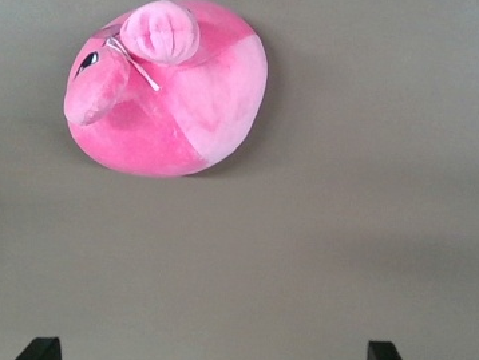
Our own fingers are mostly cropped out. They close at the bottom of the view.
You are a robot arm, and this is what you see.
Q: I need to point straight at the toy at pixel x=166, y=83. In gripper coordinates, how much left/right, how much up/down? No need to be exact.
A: The gripper should go 5cm to the left and 9cm up.
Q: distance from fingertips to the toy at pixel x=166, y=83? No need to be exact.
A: About 27cm straight-line.
